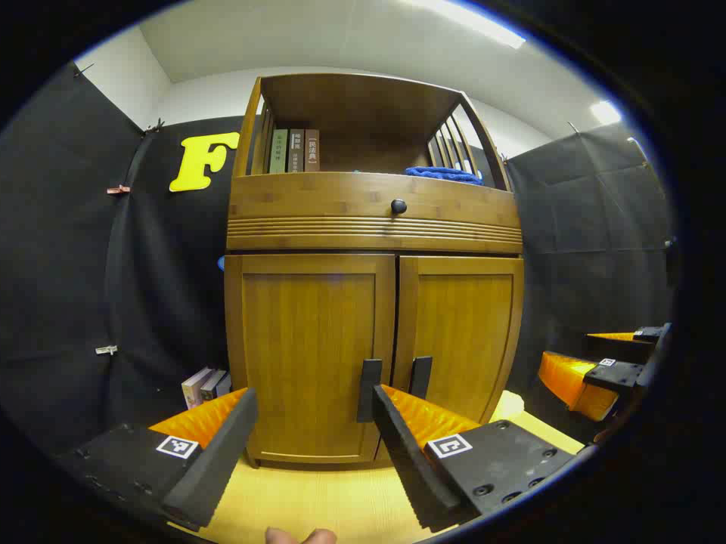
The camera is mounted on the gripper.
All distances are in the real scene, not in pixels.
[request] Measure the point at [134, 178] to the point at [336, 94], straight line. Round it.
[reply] 89 cm.
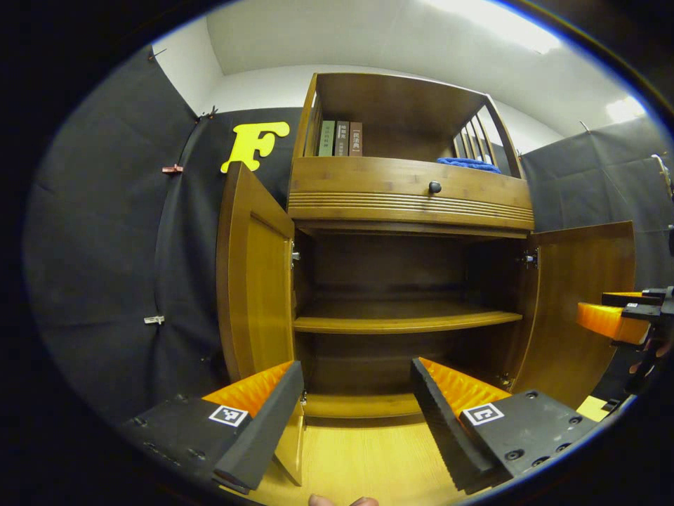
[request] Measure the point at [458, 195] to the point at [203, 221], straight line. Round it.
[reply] 92 cm.
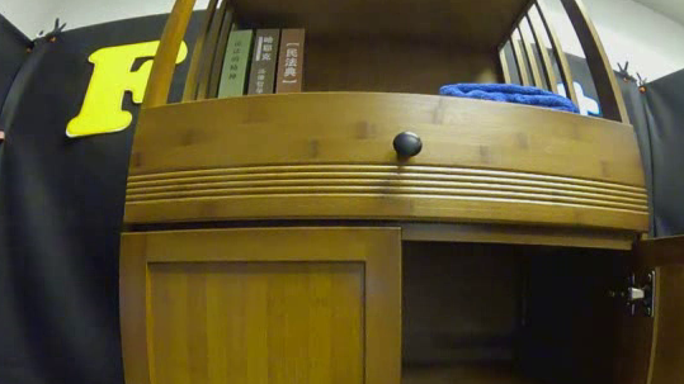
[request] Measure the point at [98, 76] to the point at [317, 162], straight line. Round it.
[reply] 87 cm.
